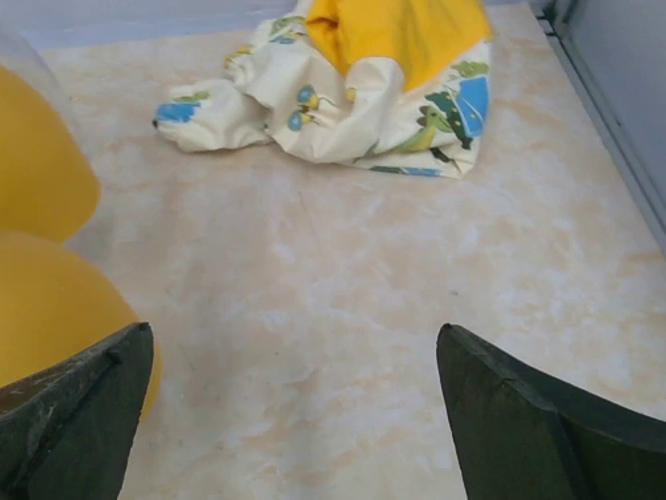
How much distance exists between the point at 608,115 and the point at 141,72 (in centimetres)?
45.9

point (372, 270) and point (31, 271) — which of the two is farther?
point (372, 270)

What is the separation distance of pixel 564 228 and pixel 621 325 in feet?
0.290

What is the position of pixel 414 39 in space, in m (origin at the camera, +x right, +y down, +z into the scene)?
(0.066, -0.173, 0.435)

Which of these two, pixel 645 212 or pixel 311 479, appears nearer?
pixel 311 479

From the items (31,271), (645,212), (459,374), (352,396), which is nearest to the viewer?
(459,374)

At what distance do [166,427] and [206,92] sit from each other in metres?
0.295

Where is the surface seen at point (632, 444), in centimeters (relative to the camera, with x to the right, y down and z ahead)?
(3.8, 2.5, 6.8)

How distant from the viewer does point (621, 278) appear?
405 millimetres

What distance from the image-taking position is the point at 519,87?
1.699 feet

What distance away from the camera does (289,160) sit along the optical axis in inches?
18.33

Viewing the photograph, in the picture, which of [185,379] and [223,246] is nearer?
[185,379]

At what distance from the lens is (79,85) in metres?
0.519

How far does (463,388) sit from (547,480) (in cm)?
4.2

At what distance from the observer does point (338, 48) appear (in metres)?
0.432

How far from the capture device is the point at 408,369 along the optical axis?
364 mm

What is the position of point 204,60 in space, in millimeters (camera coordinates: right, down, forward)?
(-134, -197, 539)

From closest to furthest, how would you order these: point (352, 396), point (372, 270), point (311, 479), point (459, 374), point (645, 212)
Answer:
1. point (459, 374)
2. point (311, 479)
3. point (352, 396)
4. point (372, 270)
5. point (645, 212)

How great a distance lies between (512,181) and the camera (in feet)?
1.492

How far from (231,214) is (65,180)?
0.166 metres

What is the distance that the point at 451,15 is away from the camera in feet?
1.563

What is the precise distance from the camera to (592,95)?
20.62 inches

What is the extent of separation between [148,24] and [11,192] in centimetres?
37.8
